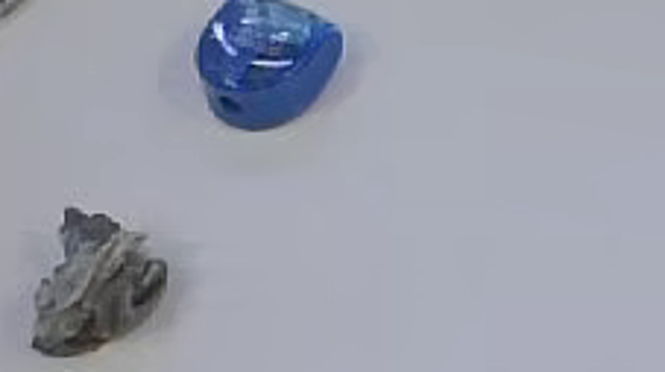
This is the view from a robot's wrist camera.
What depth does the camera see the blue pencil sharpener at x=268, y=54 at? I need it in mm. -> 412 millimetres
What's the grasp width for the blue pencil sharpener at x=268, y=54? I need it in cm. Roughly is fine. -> 4 centimetres
